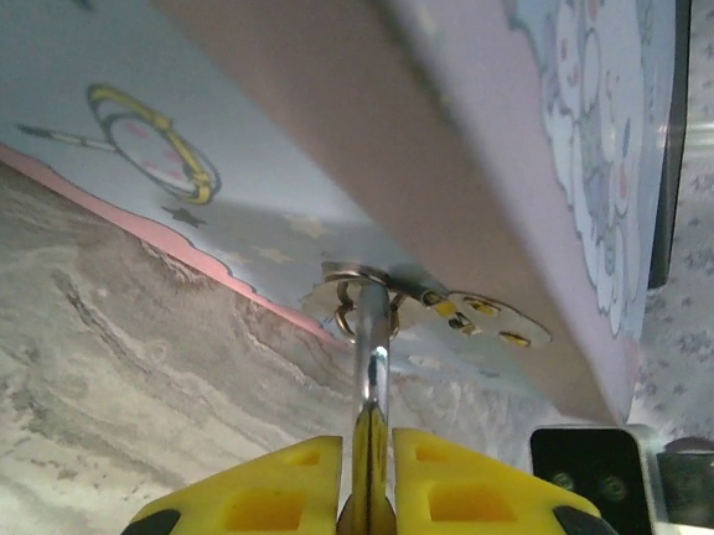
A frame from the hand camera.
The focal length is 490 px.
Query: Estimate the camera's range to the shackle at pixel 371,336. Use centimeters. Roughly is fine.
Result: 7cm
Query: The padlock at pixel 371,484 and the shackle at pixel 371,336: distance, in centimeters? Roughly is fine.
Result: 2cm
Query: What depth does the camera see the padlock at pixel 371,484 at, in centimeters? Roughly is fine.
Result: 7cm
